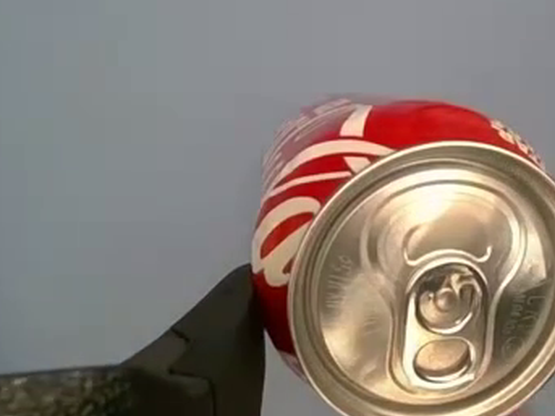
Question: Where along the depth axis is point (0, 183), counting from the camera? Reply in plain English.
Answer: Relative to the camera, point (0, 183) sits at a depth of 10.6 in.

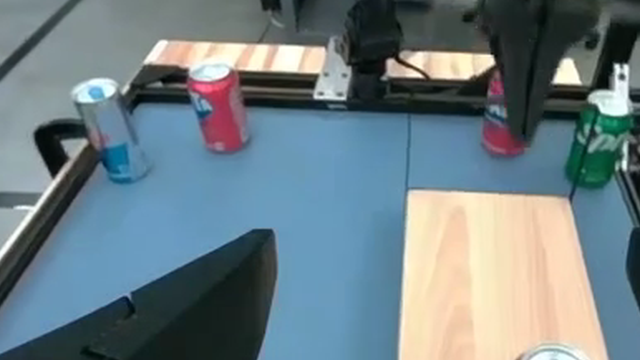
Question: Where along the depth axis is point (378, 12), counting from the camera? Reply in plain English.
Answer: Relative to the camera, point (378, 12) sits at a depth of 28.6 in.

